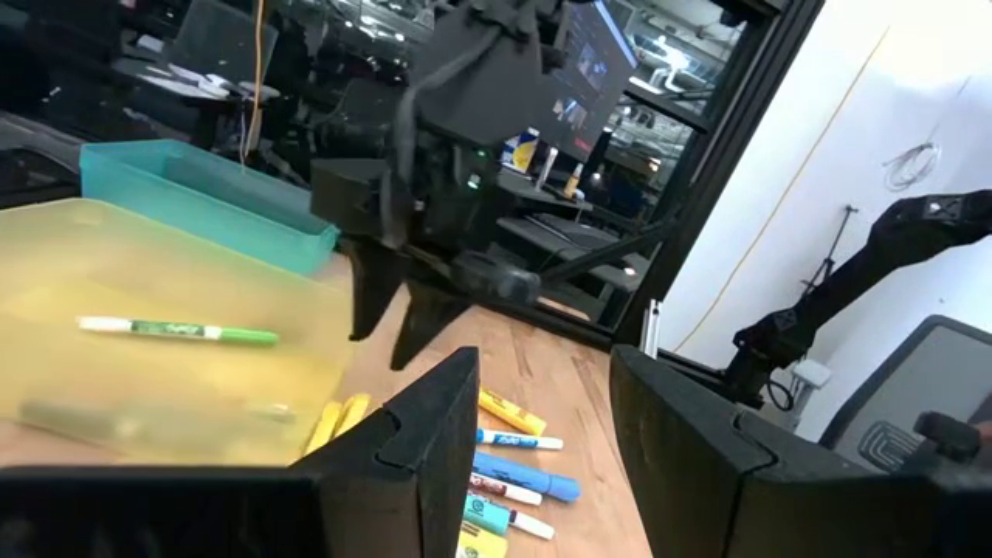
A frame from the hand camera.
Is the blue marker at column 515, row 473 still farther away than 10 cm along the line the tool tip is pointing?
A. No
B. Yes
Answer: B
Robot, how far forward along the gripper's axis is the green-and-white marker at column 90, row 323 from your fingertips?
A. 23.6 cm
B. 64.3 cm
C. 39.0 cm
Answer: A
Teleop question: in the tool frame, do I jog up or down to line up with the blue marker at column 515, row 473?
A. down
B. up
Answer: A
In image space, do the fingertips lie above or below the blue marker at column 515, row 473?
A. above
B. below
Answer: A
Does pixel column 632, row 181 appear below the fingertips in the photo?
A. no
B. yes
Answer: A
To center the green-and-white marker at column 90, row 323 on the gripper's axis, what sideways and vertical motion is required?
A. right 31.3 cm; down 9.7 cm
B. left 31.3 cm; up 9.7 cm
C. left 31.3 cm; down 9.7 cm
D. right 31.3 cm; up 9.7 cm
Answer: C
